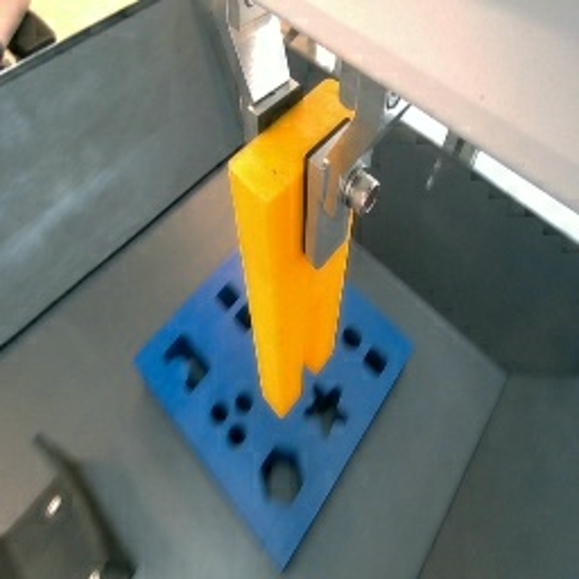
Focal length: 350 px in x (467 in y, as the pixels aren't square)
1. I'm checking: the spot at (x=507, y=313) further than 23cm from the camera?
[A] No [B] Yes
B
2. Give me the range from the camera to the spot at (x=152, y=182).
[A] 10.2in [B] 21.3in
B
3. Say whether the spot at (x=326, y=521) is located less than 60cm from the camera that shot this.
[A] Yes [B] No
A
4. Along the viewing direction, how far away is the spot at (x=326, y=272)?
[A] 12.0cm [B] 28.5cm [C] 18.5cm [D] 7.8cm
C
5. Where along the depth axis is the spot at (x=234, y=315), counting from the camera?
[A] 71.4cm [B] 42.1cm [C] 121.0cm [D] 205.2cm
B
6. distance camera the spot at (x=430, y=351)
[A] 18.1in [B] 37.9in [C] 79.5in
A
